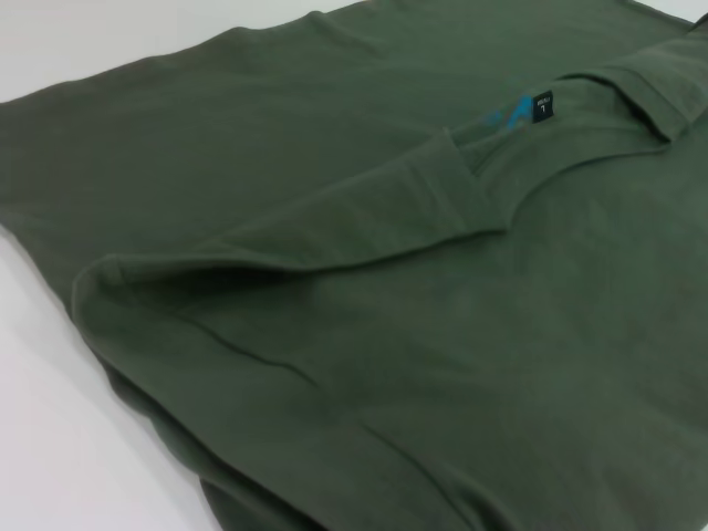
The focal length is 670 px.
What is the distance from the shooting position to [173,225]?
0.367m

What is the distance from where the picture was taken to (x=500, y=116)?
45.2cm

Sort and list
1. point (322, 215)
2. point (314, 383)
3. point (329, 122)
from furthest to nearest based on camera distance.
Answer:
point (329, 122)
point (322, 215)
point (314, 383)

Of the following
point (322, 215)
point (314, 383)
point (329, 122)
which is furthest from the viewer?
point (329, 122)

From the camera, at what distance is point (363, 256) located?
35.6cm

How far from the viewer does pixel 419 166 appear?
0.399 m

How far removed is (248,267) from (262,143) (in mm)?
115

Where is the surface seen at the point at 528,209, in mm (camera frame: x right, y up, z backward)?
(107, 36, -399)

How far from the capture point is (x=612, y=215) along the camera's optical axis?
0.398 meters

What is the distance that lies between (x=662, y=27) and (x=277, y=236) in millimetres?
425

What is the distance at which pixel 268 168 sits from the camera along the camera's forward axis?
1.334 ft

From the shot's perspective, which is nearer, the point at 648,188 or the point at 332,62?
the point at 648,188

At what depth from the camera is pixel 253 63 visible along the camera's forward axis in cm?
49.1

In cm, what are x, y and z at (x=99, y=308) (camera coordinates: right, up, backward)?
(-11.7, -1.8, -32.0)

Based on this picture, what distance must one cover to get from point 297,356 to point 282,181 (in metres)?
0.128

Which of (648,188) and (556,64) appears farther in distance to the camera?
(556,64)

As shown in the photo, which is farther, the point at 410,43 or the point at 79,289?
the point at 410,43

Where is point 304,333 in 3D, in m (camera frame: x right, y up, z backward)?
(-0.020, -0.030, -0.323)

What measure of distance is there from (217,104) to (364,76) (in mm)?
110

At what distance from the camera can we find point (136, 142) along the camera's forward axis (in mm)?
417

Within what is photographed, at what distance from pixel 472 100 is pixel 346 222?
0.554ft

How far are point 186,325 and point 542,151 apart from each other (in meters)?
0.248

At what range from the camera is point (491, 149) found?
419 millimetres
